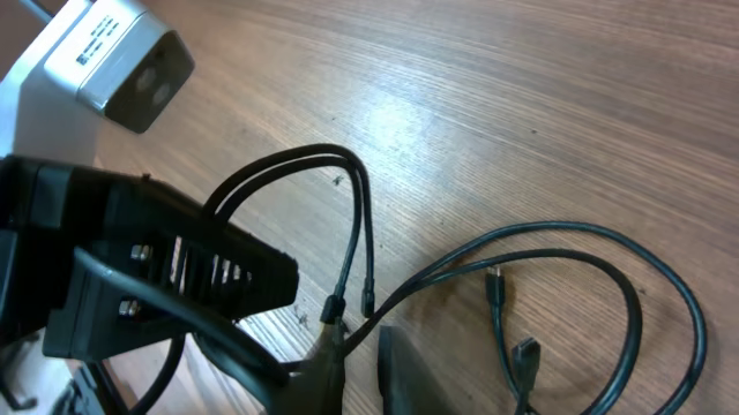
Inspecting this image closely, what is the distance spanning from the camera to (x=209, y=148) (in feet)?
1.47

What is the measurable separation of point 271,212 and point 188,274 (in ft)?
0.77

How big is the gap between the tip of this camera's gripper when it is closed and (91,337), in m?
0.10

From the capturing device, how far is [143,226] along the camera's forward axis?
0.14m

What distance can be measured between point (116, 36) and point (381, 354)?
0.27 m

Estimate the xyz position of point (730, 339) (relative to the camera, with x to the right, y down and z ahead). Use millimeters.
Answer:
(205, 75, 209)

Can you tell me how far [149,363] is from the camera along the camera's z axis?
0.42 metres

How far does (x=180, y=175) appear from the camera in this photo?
0.46 m

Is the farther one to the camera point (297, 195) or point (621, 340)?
point (297, 195)

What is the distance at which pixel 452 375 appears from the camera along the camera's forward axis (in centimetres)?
27.3

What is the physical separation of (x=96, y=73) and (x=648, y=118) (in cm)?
30.5

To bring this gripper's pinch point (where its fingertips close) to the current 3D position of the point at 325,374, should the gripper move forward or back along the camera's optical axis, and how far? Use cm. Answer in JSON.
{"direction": "back", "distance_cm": 2.7}

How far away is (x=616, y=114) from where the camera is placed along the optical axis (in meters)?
0.26

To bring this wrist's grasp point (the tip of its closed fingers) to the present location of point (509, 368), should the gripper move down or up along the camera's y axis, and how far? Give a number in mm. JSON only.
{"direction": "down", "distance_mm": 77}

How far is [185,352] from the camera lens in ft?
1.32

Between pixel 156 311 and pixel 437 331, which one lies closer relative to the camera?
pixel 156 311

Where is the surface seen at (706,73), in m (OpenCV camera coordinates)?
(0.218, -0.086, 0.238)

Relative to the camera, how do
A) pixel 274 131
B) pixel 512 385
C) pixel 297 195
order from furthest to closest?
pixel 274 131, pixel 297 195, pixel 512 385

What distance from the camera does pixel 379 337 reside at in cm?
30.3

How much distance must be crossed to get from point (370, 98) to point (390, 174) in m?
0.08

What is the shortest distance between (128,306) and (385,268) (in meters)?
0.21

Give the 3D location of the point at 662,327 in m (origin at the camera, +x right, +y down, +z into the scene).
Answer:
(0.179, 0.073, 0.224)

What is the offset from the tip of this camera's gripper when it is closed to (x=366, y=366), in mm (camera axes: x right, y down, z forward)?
(1, 95, 210)

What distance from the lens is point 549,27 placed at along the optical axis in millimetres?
289

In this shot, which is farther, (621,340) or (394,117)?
(394,117)

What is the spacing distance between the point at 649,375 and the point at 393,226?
0.638 feet

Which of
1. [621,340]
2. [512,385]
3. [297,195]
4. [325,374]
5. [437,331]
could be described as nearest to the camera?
[325,374]
